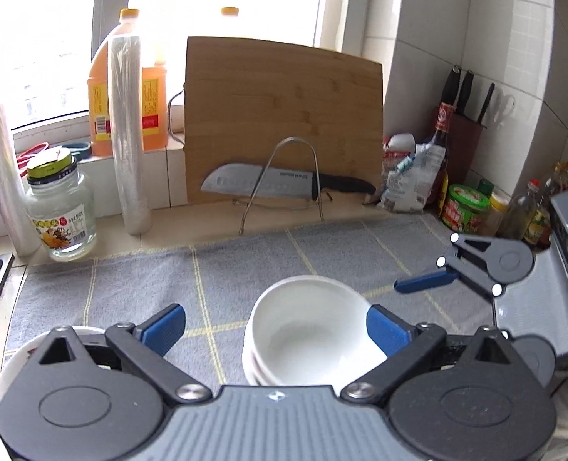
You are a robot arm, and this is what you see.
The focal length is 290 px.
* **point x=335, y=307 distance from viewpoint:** 0.240 m
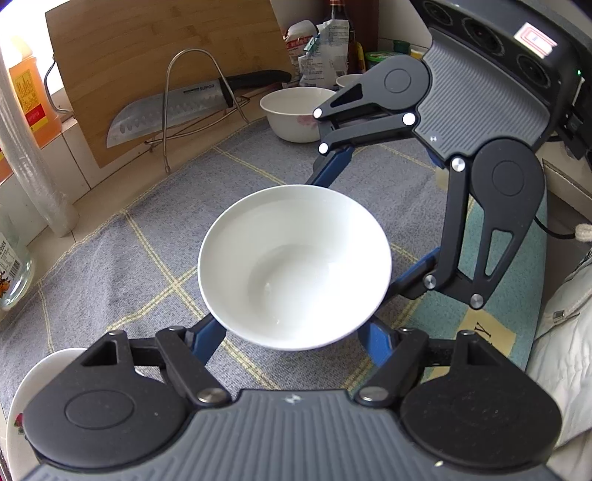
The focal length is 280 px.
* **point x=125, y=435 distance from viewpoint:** 0.040 m
